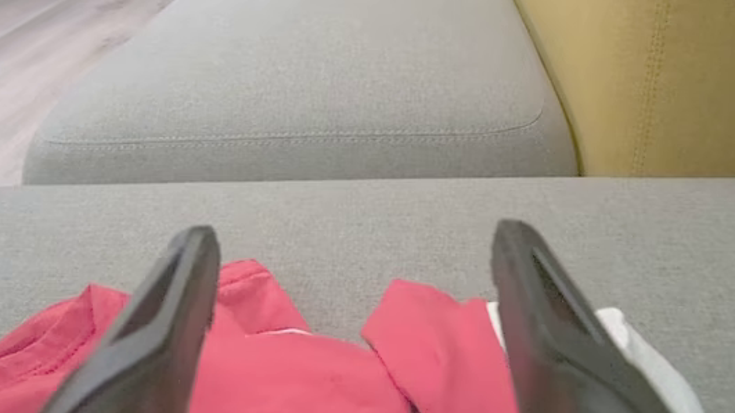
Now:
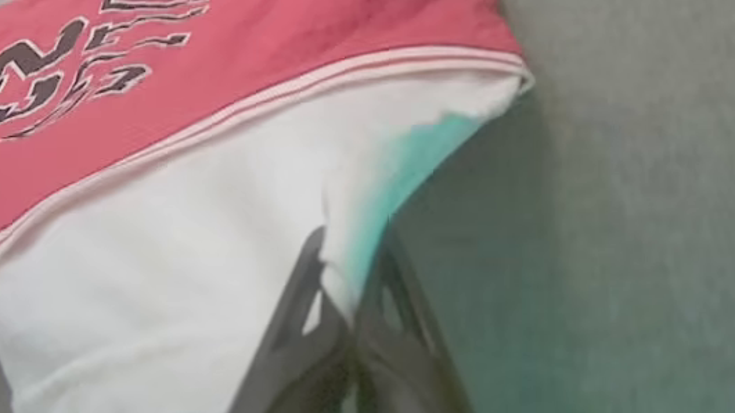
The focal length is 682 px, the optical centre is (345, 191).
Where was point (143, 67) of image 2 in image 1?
hidden
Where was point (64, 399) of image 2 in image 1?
out of view
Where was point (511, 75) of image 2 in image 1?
out of view
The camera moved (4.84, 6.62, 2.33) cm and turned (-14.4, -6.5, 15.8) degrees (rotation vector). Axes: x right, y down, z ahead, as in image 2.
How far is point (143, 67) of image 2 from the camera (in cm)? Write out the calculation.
Same point in image 1: hidden, so can't triangulate
Estimated depth ≈ 27.8 cm
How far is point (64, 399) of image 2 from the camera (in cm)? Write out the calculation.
Same point in image 1: out of view, so can't triangulate
Estimated depth ≈ 15.0 cm
